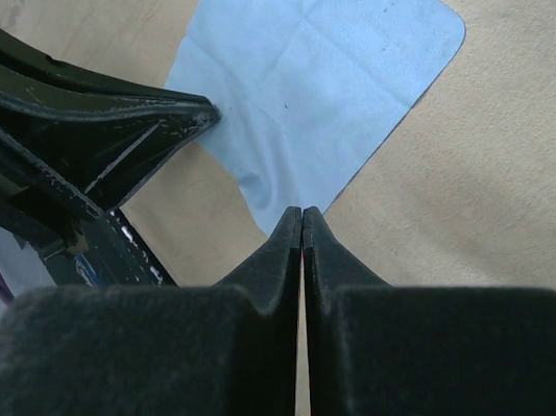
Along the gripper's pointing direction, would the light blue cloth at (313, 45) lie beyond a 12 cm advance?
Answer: Nope
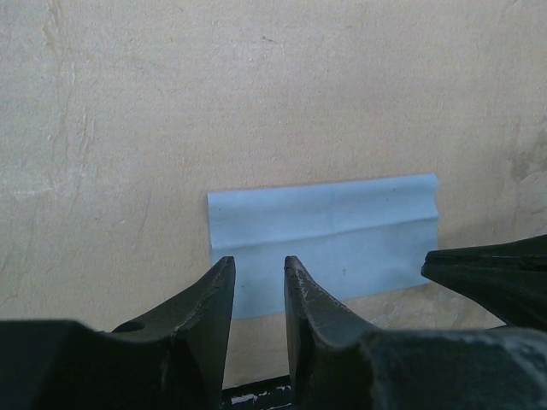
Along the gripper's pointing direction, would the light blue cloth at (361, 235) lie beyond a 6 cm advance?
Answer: Nope
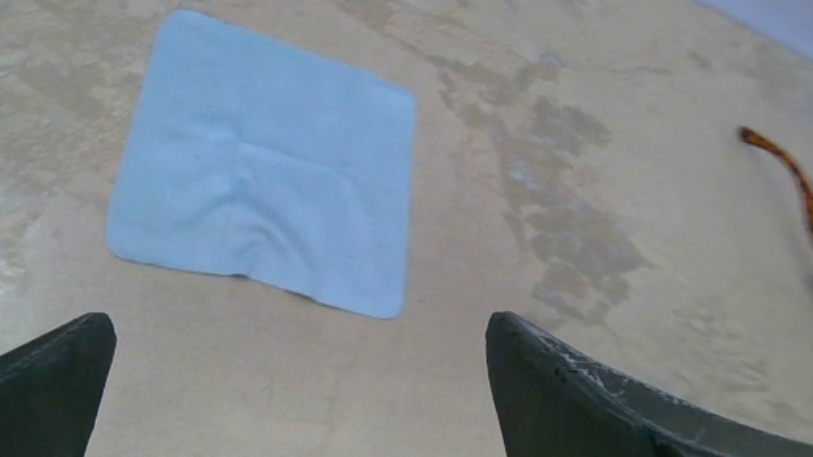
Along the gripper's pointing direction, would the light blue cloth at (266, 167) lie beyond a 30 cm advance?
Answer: Nope
